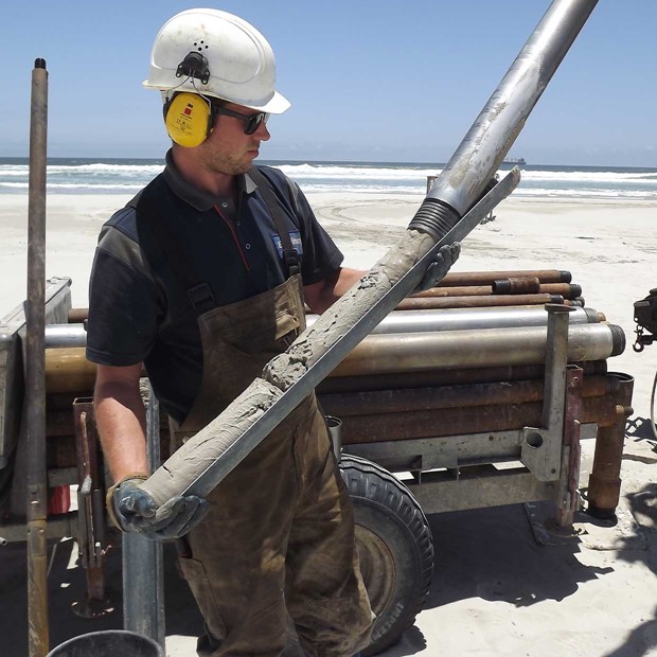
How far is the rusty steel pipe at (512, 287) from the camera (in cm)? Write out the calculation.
Opposite edges: (491, 287), (540, 285)
Real size ≈ 29.3 cm
Size in the image = sqrt((540 - 491)^2 + (287 - 285)^2) = 49 px
Focal length ≈ 750 px
Distance = focal length * real size / size in the image = 750 * 29.3 / 49 = 448.5 cm
